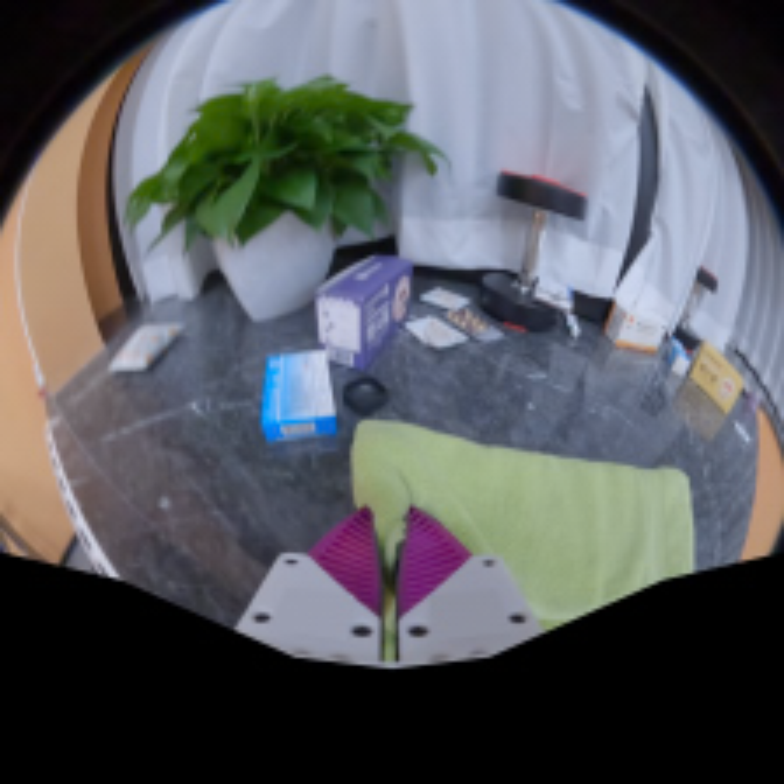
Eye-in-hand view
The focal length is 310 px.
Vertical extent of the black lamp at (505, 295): 252 millimetres
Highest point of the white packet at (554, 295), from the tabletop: 75 millimetres
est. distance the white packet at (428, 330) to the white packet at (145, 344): 463 millimetres
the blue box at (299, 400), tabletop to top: 25 millimetres
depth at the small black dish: 337 millimetres
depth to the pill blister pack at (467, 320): 496 millimetres
